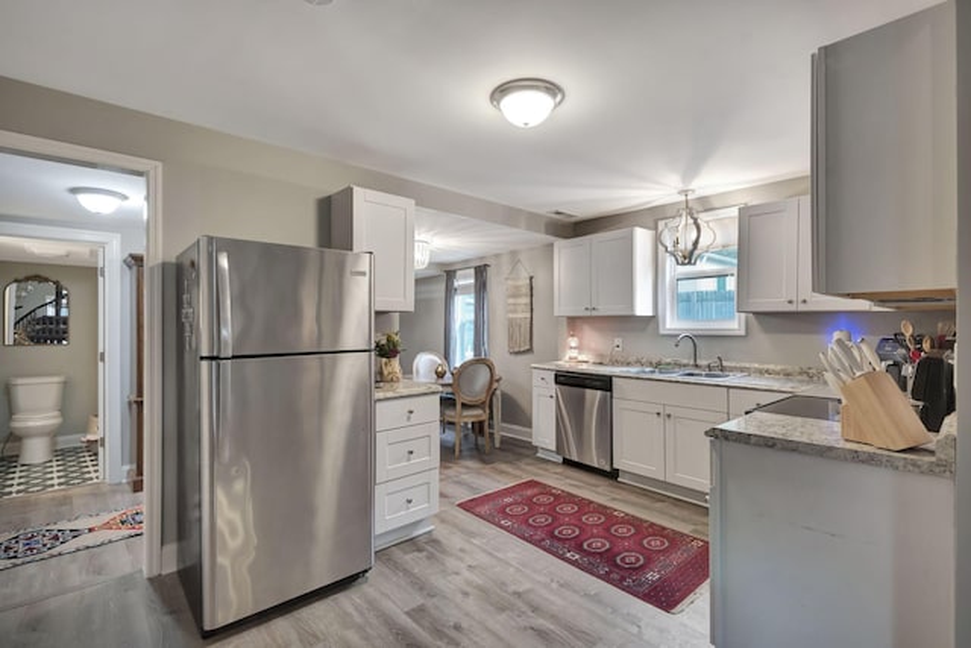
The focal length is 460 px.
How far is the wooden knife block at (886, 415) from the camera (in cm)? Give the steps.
Edge pixels: (840, 433), (930, 433)
Real size: about 24.8 cm
Apparent size = 930 - 840 = 90 px
Depth = focal length * real size / apparent size = 460 * 24.8 / 90 = 126.8 cm
